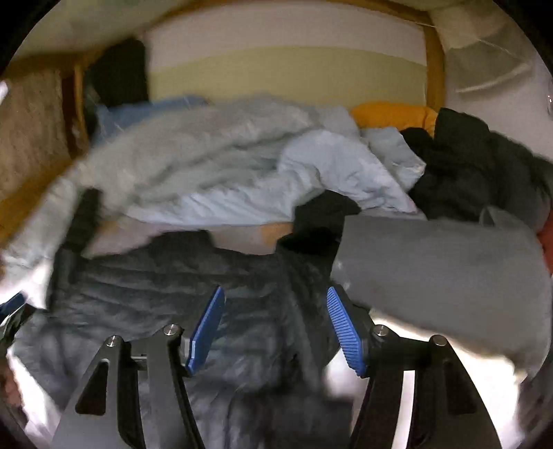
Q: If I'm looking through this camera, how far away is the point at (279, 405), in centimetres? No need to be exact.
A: The point at (279, 405) appears at a camera distance of 17 cm.
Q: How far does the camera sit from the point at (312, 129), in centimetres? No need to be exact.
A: The point at (312, 129) sits 62 cm from the camera.
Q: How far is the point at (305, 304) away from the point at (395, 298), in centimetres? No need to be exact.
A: The straight-line distance between the point at (305, 304) and the point at (395, 298) is 11 cm.
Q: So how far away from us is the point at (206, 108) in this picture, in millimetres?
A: In camera coordinates, the point at (206, 108) has a depth of 699 mm.
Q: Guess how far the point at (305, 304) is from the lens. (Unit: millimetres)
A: Looking through the camera, the point at (305, 304) is about 242 mm away.
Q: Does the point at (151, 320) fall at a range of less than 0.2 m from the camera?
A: no
